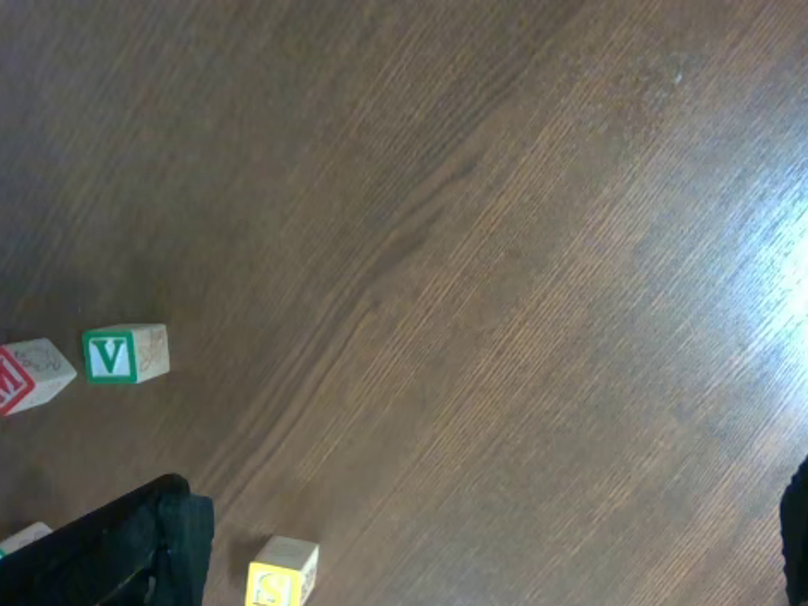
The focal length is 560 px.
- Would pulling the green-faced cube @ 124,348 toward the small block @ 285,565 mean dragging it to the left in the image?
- no
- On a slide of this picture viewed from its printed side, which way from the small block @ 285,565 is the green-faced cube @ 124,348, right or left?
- left
